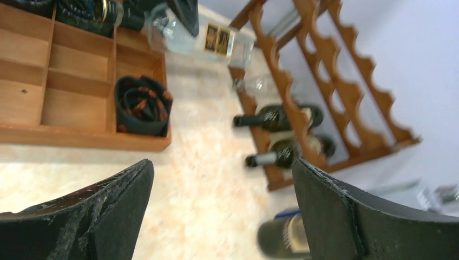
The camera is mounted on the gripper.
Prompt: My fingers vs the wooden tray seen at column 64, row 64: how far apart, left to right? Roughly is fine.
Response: That's 10 inches to the left.

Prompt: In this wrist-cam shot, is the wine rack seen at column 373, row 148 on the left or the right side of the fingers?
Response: My answer: right.

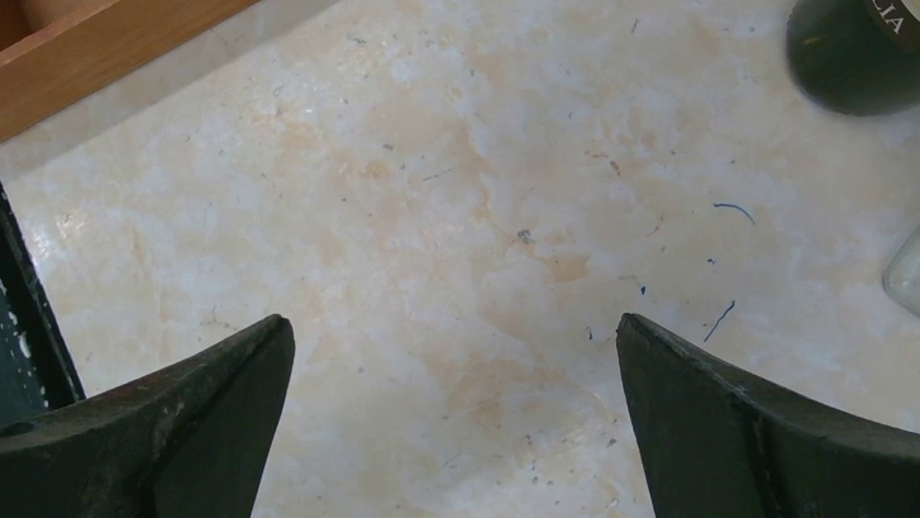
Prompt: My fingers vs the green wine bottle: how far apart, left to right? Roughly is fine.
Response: That's 6 inches to the right.

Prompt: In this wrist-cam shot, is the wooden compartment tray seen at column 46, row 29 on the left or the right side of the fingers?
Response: My answer: left.

